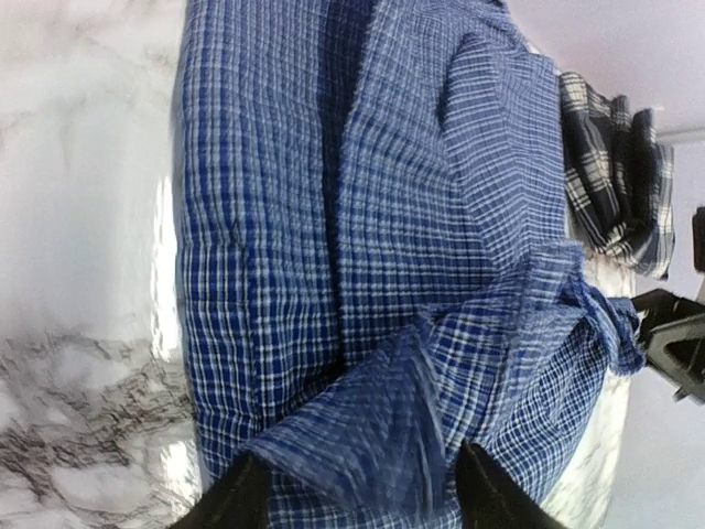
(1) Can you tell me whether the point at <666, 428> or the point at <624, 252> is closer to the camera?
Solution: The point at <624, 252>.
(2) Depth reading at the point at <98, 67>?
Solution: 10.5 centimetres.
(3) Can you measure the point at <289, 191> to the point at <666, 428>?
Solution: 77.5 centimetres.
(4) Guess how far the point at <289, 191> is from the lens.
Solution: 14.3 centimetres.
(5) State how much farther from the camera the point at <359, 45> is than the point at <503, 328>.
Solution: 3.6 centimetres.
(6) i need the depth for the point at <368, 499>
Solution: 9.7 centimetres.
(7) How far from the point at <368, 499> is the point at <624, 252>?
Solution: 36.4 centimetres.
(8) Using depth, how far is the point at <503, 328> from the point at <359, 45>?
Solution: 15.6 centimetres.
